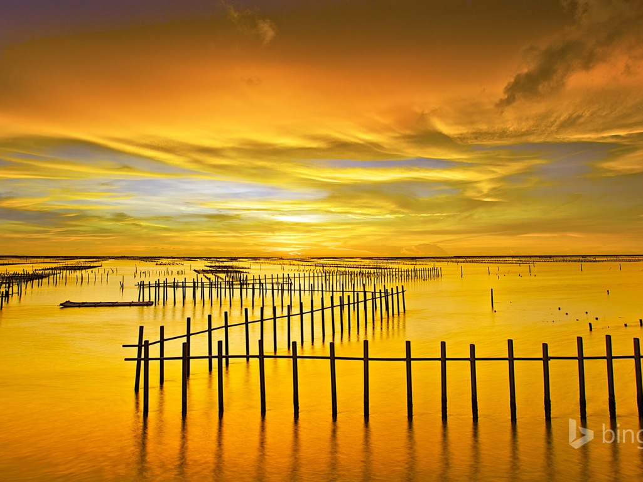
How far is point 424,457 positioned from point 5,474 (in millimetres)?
8107

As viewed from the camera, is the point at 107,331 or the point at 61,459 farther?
the point at 107,331

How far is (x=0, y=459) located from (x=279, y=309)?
25073 mm

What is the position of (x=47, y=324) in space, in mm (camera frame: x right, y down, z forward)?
(-15856, 4867, 29033)

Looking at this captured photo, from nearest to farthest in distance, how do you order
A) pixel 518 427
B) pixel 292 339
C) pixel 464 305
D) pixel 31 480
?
pixel 31 480, pixel 518 427, pixel 292 339, pixel 464 305

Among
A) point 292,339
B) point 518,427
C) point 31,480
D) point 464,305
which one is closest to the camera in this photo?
point 31,480

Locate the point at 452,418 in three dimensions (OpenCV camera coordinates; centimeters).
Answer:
(316, 430, 1196)

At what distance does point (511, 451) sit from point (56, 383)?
1387cm

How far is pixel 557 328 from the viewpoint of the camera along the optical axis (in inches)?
979

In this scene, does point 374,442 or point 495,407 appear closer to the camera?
point 374,442

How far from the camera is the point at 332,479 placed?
30.0 feet

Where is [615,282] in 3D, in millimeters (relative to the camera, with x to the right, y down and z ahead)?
(34533, 4866, 58120)

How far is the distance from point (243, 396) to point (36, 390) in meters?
6.69

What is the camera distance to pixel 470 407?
42.0 ft

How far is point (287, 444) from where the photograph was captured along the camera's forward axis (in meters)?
10.7

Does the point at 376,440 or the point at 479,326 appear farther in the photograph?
the point at 479,326

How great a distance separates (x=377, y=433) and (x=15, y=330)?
23.8m

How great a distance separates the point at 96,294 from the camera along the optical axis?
163ft

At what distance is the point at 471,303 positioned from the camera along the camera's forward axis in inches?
1499

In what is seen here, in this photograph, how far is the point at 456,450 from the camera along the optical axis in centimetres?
1020

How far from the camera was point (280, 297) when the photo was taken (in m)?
42.7

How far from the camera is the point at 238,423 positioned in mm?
12064

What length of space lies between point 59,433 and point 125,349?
10100mm
